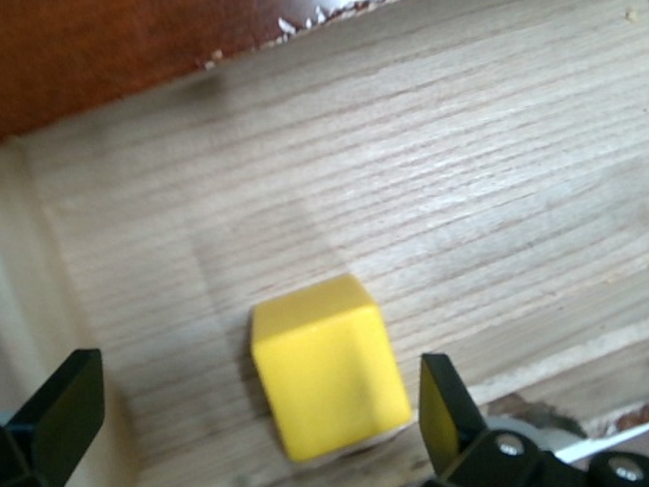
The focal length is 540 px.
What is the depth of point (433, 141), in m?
0.252
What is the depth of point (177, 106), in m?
0.241
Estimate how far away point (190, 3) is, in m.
0.155
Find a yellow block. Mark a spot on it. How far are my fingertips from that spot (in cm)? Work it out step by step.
Where the fingertips would meet: pixel (266, 366), depth ≈ 16.4 cm
Yellow block: pixel (321, 349), depth ≈ 20.3 cm
Forward = object depth - fingertip depth = 20.3 - 16.4 = 3.9 cm
Right of the fingertips ≈ 1.8 cm
Down from the fingertips ≈ 0.8 cm
Straight-line distance = sqrt(forward^2 + right^2 + down^2) = sqrt(3.9^2 + 1.8^2 + 0.8^2) = 4.4 cm
